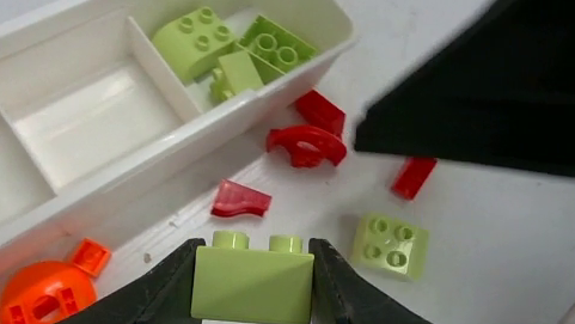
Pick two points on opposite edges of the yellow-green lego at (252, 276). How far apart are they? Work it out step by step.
True size ≈ 2.0 cm
Opposite edges: (249, 322), (255, 249)
Size in the image = √((255 − 249)² + (322 − 249)²) = 73 px
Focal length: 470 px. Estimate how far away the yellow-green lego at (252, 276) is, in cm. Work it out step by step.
Depth = focal length × true size / size in the image = 470 × 2.0 / 73 = 12.9 cm
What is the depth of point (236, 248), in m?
0.128
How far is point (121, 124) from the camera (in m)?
0.286
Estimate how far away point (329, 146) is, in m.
0.287
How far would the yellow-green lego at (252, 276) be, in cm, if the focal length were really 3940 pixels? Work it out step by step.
Depth = focal length × true size / size in the image = 3940 × 2.0 / 73 = 107.9 cm
